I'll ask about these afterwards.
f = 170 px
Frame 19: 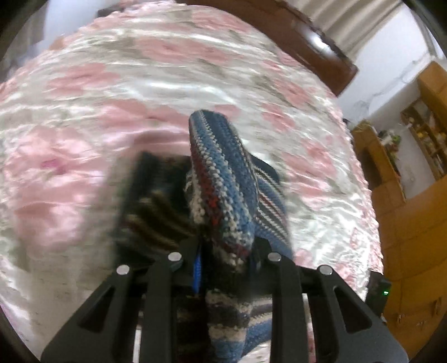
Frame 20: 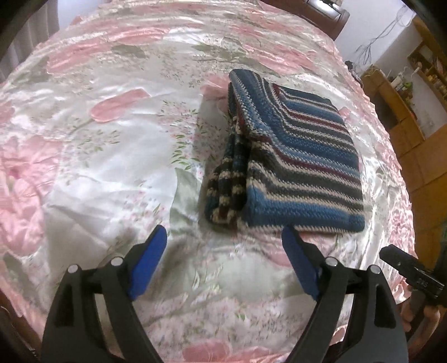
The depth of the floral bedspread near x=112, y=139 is 18.8 centimetres.
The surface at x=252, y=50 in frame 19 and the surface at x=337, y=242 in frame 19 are 102.6 centimetres apart.
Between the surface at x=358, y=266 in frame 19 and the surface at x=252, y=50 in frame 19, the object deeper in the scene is the surface at x=252, y=50 in frame 19.
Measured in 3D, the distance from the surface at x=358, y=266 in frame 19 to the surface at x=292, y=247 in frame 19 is 36.3 centimetres.
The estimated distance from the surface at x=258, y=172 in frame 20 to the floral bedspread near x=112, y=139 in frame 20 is 19.0 centimetres.
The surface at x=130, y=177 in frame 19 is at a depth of 22.2 centimetres.
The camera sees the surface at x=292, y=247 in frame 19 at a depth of 35.9 centimetres.
